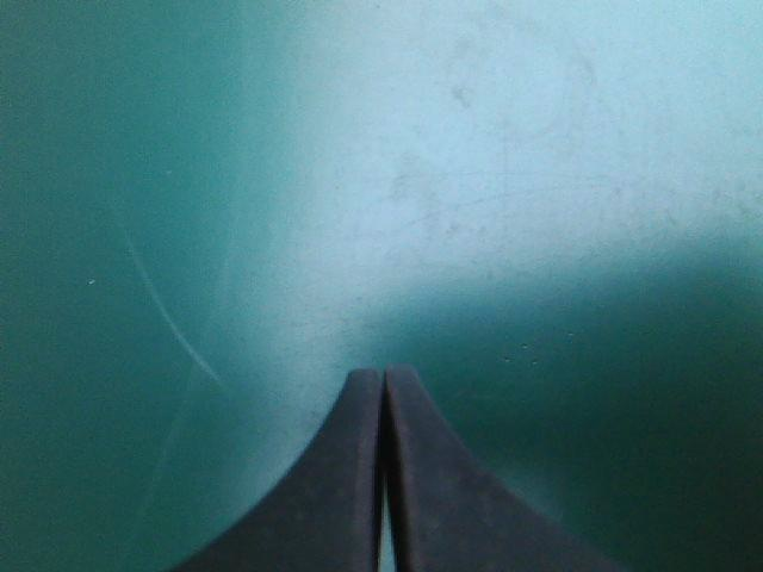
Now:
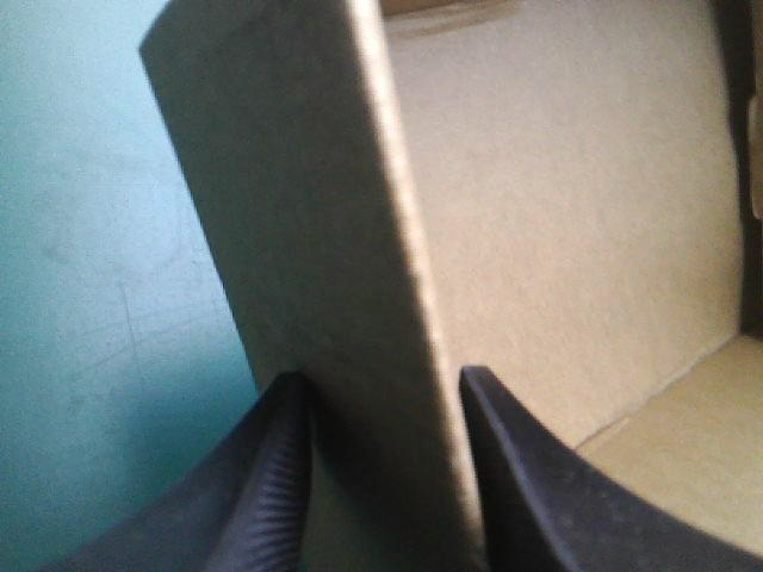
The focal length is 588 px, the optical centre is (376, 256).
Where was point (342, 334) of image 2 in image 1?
out of view
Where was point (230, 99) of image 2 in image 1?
out of view
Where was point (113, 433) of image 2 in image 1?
[475, 267]
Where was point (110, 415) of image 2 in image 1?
[475, 251]
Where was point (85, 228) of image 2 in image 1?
[486, 80]
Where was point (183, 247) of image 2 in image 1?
[561, 120]
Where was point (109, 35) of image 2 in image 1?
out of view
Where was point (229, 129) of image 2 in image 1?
out of view
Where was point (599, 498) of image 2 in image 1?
on the gripper
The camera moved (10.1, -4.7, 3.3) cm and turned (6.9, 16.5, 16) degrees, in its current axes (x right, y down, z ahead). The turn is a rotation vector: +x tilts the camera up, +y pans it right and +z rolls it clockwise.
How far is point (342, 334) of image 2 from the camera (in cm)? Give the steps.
In image 1: out of view, so can't triangulate
Depth ~ 10.4 cm
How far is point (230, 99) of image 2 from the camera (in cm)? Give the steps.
In image 1: out of view, so can't triangulate
Depth ~ 10.6 cm
